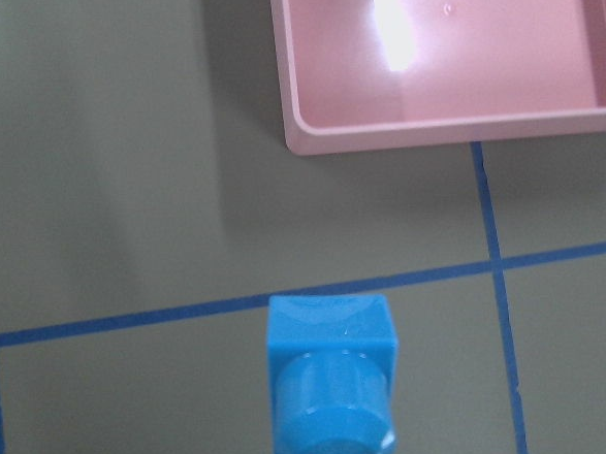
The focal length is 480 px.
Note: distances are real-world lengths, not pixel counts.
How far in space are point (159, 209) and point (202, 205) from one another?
3.3 centimetres

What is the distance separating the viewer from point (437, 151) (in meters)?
0.403

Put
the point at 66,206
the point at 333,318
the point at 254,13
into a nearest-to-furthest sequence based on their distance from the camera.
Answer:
the point at 333,318 → the point at 66,206 → the point at 254,13

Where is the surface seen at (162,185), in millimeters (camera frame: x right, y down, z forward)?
(-108, -32, 367)

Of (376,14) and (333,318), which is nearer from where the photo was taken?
(333,318)

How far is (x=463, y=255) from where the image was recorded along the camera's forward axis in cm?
40.1

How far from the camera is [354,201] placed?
38.9 cm

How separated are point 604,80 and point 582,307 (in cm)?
20.3

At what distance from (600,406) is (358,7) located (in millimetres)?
393

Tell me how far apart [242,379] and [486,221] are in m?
0.238

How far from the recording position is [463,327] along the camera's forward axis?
0.397 meters

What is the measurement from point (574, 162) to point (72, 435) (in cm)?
46.1

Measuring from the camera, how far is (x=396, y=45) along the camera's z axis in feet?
1.319

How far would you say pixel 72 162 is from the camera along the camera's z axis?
1.173 ft

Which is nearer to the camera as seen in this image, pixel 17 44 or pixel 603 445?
pixel 17 44

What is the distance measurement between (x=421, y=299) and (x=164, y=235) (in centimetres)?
21.1

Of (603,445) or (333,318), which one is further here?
(603,445)

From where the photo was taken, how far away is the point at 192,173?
0.371 m

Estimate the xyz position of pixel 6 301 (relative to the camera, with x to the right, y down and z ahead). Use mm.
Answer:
(-216, 55, 344)

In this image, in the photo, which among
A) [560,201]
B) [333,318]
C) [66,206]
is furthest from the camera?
[560,201]

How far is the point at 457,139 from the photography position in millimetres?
360

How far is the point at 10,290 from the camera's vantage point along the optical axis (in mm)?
345

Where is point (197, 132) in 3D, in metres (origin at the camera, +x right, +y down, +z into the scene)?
(-0.082, -0.074, 0.374)
